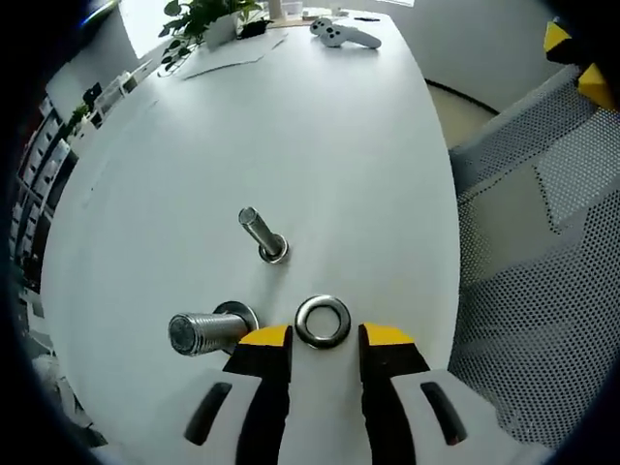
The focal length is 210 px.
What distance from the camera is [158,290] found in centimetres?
13.8

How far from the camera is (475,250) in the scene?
158 mm

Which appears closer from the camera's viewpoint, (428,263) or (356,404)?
(356,404)

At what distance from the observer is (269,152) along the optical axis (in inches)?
7.20

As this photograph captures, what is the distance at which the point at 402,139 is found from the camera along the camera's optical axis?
0.185 meters

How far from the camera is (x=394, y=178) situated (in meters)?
0.167

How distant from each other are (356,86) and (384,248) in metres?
0.230

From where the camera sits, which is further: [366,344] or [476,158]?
[476,158]

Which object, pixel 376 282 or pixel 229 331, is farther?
pixel 376 282

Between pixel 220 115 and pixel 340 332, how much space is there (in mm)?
286

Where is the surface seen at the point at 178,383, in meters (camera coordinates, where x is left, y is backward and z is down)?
(0.123, -0.108, 0.127)

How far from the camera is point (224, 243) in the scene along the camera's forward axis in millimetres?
151

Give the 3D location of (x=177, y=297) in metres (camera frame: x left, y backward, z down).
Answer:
(0.121, -0.136, 0.052)

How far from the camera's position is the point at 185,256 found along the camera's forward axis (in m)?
0.148

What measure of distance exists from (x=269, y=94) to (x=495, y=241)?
320 millimetres

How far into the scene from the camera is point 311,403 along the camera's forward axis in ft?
0.355

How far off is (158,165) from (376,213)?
0.272 metres

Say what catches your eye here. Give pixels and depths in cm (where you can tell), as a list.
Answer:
- thin threaded stud (262, 232): 10.5 cm
- steel washer (323, 322): 12.9 cm
- white table (320, 145): 18.3 cm
- grey mesh chair (523, 291)
- potted plant (208, 19)
- thick threaded stud (199, 332): 6.6 cm
